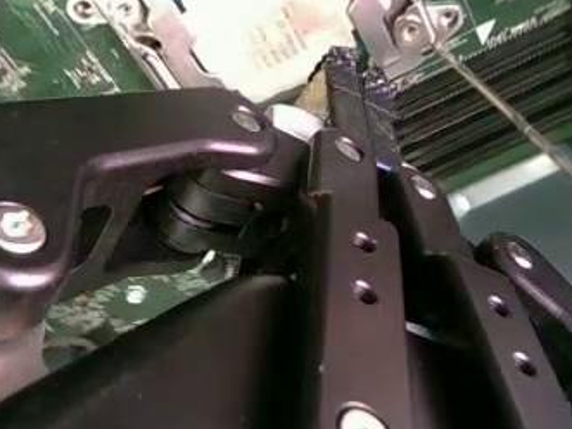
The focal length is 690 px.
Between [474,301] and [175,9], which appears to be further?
[175,9]

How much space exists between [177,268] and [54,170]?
0.033 m

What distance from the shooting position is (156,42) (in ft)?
0.657

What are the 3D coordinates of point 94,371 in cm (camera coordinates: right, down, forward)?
(-1.8, 1.5, 6.7)

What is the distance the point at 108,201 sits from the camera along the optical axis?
0.303 feet

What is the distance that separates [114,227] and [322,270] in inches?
1.29

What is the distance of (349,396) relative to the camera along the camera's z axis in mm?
67

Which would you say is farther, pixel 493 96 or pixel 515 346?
pixel 493 96

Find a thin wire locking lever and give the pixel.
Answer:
(502,106)

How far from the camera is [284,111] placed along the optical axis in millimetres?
133

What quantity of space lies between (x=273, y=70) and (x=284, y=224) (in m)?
0.102

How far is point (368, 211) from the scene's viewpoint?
100mm

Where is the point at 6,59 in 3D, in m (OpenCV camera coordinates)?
(-0.085, -0.047, 0.205)

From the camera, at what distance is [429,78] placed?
0.217 m

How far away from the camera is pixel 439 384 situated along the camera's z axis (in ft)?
0.279

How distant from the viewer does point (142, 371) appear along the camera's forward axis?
0.069 metres

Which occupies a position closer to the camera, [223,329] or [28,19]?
[223,329]

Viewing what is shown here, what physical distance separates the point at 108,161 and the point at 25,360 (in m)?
0.027
